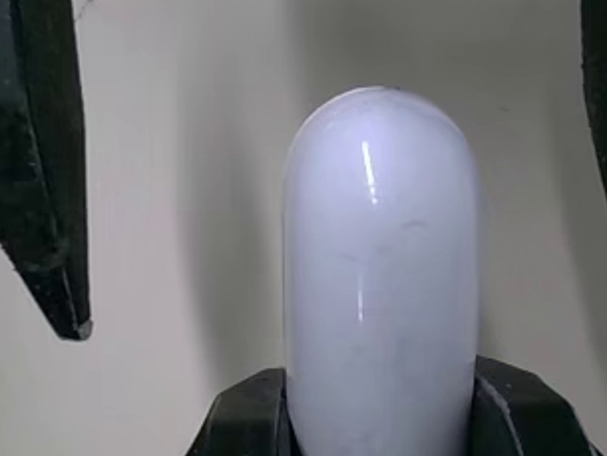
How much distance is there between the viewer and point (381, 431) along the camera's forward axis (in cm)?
7.5

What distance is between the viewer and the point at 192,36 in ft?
0.62

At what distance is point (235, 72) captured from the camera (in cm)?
18.6

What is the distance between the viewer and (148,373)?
160 mm

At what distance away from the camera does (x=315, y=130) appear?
8.2 centimetres

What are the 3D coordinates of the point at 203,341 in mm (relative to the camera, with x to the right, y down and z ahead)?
(-21, 24, 162)

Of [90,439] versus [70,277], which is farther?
[90,439]

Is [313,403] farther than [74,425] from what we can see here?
No

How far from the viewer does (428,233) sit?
7.6 centimetres

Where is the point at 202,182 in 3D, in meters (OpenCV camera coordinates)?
(-0.023, -0.010, 0.176)

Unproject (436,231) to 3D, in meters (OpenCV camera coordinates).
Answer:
(0.013, 0.000, 0.077)

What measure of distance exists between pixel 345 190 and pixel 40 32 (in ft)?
0.12

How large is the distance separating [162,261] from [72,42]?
0.259ft

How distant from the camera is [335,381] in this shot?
76mm

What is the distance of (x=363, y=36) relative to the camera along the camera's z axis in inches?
7.35

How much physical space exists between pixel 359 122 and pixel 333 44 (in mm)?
112

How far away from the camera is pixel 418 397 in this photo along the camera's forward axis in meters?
0.08

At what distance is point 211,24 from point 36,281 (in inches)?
4.65

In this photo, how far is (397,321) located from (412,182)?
1.4 centimetres

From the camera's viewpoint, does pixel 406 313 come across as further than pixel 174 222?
No
